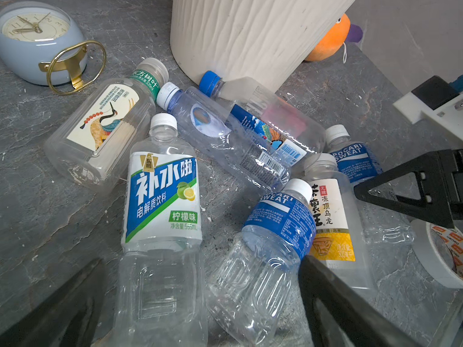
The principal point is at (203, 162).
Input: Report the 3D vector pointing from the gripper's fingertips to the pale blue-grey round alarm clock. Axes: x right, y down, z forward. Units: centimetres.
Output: (-18.6, -17.8, 13.1)
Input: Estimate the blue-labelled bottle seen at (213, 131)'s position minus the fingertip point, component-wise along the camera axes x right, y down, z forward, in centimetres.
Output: (1.1, -7.5, 13.8)
